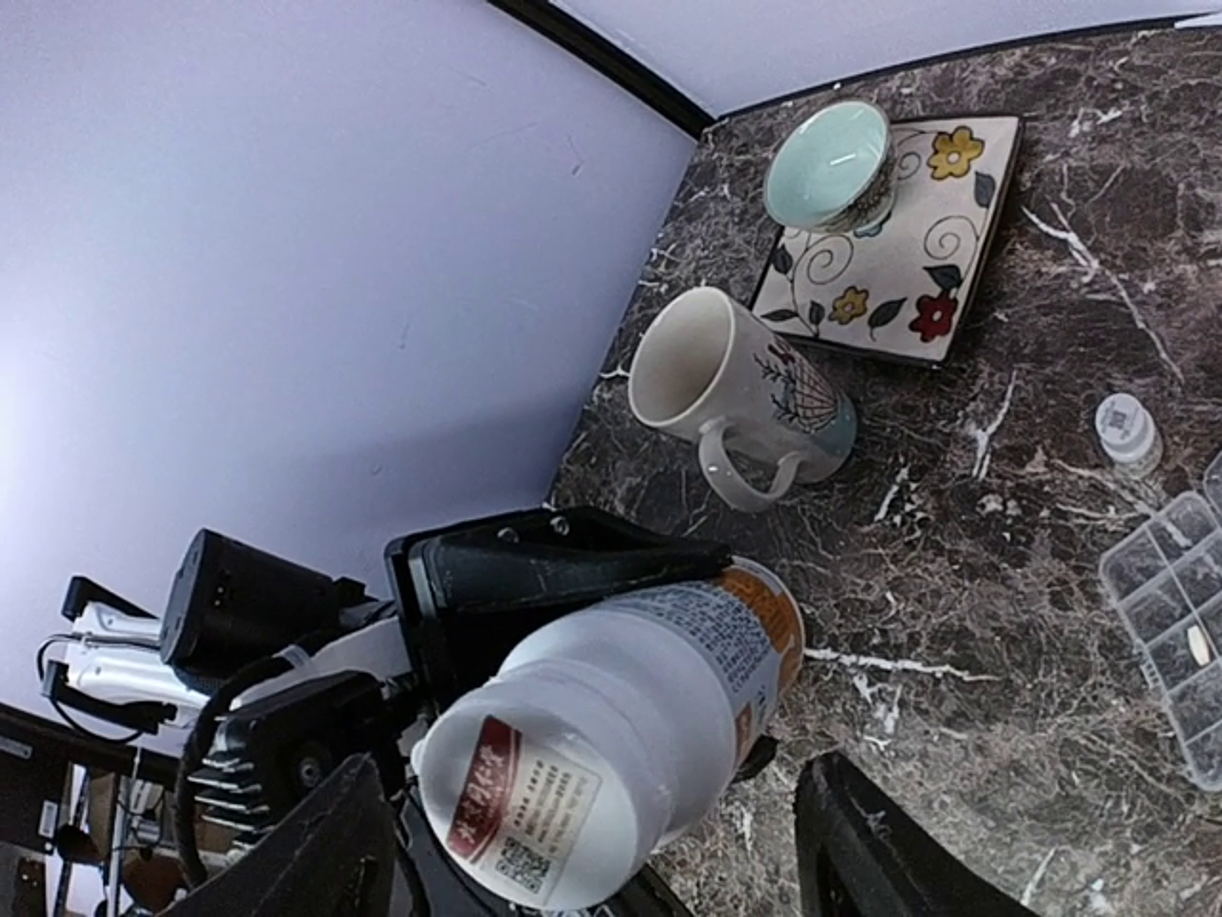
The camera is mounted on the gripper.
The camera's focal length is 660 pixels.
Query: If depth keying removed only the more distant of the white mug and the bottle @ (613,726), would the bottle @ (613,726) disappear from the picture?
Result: no
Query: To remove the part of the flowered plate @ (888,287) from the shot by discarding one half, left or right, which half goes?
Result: right
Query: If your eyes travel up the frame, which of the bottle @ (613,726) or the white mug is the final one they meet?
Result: the white mug
